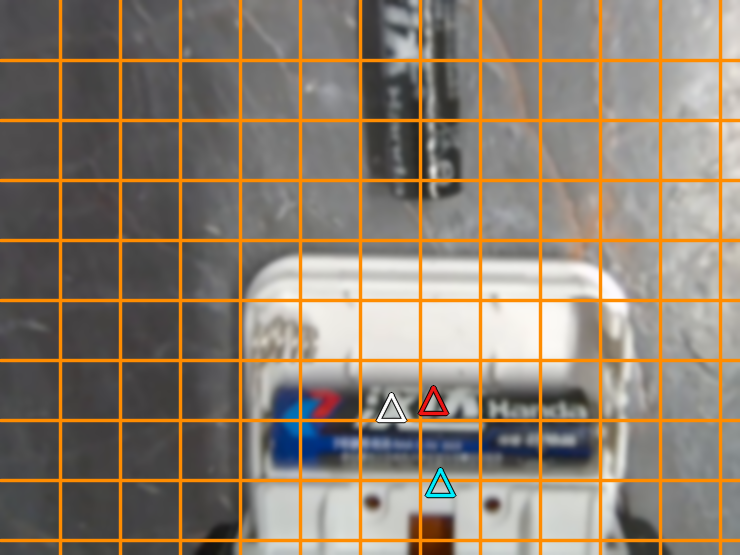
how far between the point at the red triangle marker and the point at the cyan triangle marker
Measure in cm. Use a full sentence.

The Euclidean distance from the point at the red triangle marker to the point at the cyan triangle marker measures 1 centimetre.

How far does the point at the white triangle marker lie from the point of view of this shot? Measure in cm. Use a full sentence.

Measured from the camera, the point at the white triangle marker is 8 centimetres away.

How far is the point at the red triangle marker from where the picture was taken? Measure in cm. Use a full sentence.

From the viewpoint of this photo, the point at the red triangle marker is 8 centimetres away.

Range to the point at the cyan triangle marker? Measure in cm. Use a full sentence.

The point at the cyan triangle marker appears at a camera distance of 8 centimetres.

